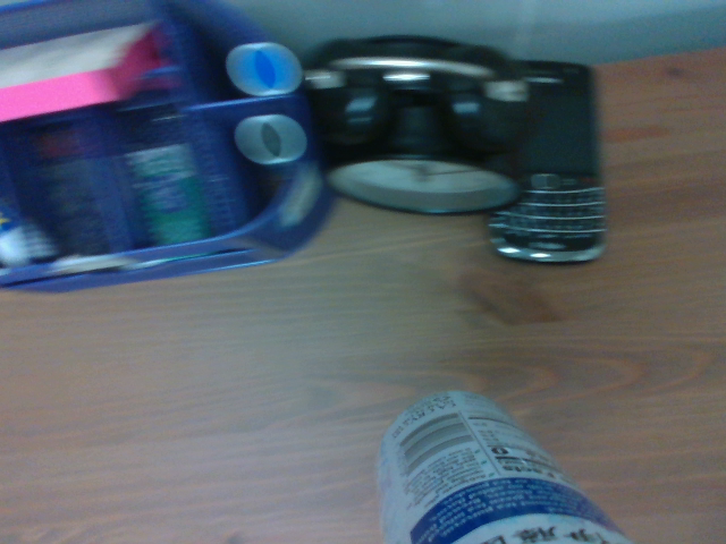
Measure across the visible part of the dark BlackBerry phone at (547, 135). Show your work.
Actual size ≈ 12.0 cm
Endpoints: (547, 61), (547, 261)
Size in pixels = 261 - 61 = 200 px
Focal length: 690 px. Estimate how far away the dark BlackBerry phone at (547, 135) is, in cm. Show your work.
Depth = focal length × actual size / size in pixels = 690 × 12.0 / 200 = 41.4 cm
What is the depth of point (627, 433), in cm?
39.5
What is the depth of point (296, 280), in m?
0.41
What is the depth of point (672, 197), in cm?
40.3
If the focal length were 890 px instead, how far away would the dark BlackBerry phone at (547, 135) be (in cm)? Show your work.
Depth = focal length × actual size / size in pixels = 890 × 12.0 / 200 = 53.4 cm
